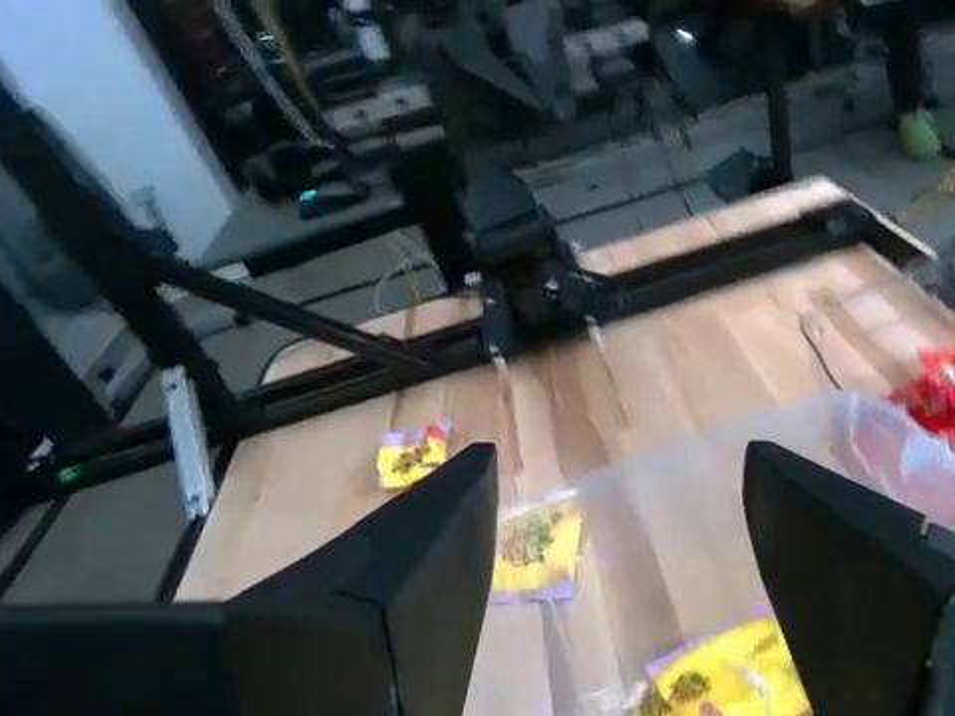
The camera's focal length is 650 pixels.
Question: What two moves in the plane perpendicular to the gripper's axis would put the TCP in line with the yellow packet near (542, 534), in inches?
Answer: left: 1.3 inches; down: 9.5 inches

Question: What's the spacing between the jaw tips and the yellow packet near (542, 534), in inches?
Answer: about 15.7 inches

